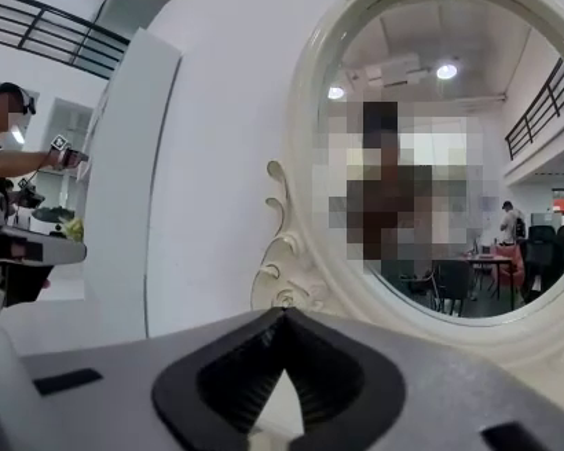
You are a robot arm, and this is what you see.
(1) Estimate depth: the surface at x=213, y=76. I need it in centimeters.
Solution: 58.5 centimeters
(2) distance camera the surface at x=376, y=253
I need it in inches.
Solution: 10.7 inches
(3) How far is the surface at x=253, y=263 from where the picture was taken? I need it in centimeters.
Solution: 43.3 centimeters
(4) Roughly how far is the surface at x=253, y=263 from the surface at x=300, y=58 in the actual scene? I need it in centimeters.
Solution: 41.5 centimeters
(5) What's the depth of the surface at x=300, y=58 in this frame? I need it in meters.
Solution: 0.309 meters
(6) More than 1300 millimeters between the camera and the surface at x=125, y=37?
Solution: yes
